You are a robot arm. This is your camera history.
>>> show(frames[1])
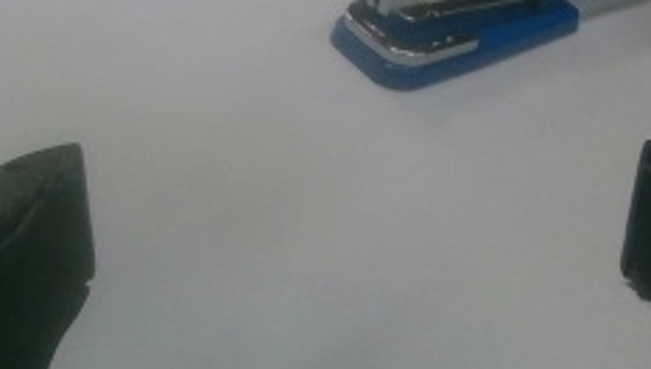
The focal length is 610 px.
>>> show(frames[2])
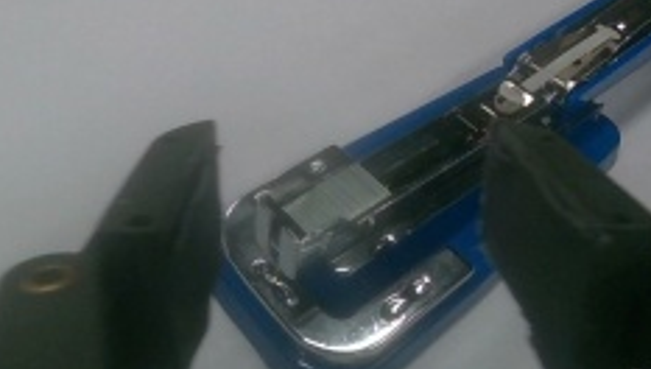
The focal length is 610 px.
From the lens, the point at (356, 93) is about 8.4 in away.
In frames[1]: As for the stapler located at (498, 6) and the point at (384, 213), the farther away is the stapler located at (498, 6).
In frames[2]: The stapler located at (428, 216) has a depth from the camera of 6.0 in.
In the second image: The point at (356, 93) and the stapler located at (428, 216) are 3.0 in apart.
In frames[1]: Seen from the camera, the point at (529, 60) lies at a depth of 11.8 in.
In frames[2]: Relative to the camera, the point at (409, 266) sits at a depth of 5.9 in.
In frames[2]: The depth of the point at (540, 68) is 7.2 in.
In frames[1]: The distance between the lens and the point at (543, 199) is 9.0 in.
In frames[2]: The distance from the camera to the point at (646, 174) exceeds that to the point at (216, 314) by 1.8 in.
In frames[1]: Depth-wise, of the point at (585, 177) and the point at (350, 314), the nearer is the point at (350, 314).
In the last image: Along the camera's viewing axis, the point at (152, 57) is 8.5 in out.
